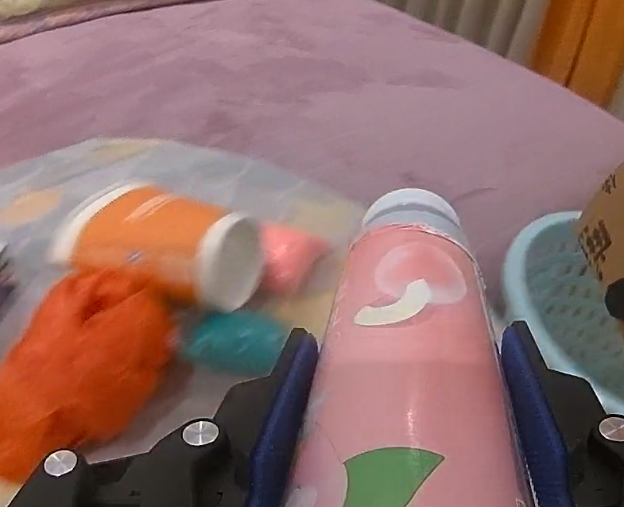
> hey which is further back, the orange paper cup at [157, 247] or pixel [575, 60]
pixel [575, 60]
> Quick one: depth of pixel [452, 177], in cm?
78.7 cm
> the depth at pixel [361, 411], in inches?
3.5 in
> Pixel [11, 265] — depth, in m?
0.299 m
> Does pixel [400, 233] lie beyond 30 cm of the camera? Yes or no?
no
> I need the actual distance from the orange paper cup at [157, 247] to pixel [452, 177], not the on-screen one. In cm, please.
63.7 cm
